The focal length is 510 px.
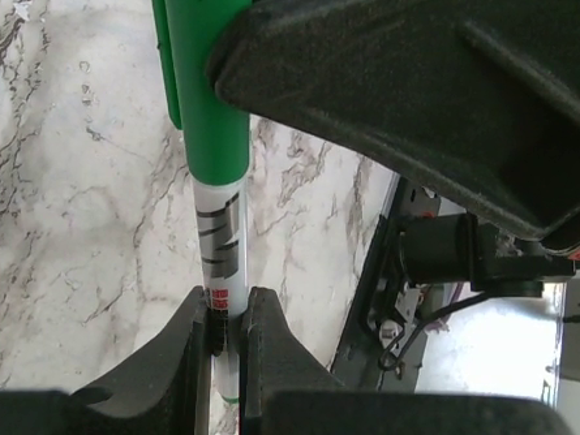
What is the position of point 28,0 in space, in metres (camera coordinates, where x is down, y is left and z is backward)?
(-0.105, 0.127, -0.241)

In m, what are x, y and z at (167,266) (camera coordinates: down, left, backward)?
(0.028, 0.070, -0.286)

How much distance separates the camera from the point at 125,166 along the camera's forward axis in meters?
0.273

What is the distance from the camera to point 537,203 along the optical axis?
0.353ft

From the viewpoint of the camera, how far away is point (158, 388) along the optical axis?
0.075 meters

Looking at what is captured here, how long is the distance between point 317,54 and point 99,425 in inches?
2.11

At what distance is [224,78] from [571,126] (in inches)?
2.77

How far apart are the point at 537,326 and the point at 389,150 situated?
0.841 m

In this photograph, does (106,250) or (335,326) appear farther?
(335,326)

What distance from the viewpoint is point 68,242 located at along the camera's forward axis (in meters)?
0.242

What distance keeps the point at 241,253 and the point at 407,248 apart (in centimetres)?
38.3

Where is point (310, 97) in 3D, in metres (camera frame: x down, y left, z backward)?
(-0.018, -0.003, -0.076)

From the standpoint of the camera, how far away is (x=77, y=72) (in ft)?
0.842

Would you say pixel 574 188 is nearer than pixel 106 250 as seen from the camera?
Yes

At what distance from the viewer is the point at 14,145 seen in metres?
0.228

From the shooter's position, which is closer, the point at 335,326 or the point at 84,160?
the point at 84,160

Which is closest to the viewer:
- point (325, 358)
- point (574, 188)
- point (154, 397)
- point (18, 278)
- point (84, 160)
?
point (154, 397)

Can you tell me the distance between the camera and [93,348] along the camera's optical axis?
9.64 inches

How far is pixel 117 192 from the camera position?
26.7 cm

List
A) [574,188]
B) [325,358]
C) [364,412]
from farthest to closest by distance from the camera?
[325,358] > [574,188] > [364,412]

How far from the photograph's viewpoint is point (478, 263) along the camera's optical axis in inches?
16.54

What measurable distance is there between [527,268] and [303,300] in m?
0.172

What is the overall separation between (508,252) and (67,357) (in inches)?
12.93
